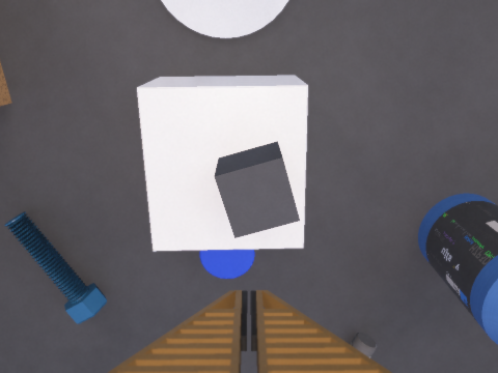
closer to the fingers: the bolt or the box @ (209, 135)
The box.
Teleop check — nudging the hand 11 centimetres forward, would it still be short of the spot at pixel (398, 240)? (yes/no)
Yes.
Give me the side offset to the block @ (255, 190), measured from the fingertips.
Right by 0.3 centimetres.
